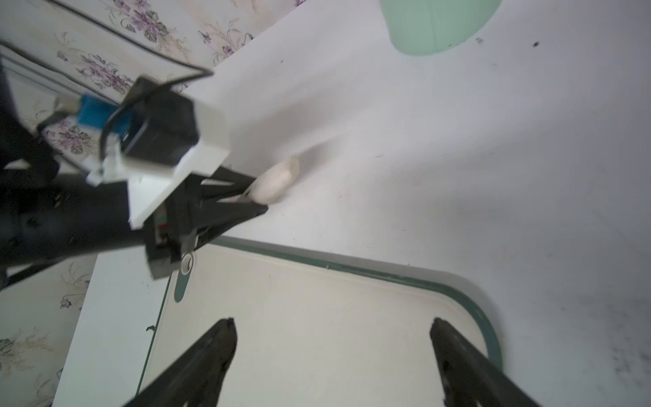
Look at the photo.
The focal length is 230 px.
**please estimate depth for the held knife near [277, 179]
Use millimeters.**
228 millimeters

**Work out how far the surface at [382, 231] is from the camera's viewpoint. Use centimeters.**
19.8 centimeters

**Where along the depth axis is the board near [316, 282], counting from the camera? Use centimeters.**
21.5 centimeters

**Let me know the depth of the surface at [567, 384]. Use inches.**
4.9 inches

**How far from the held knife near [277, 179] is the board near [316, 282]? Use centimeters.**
10.0 centimeters

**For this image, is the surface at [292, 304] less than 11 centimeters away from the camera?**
Nope

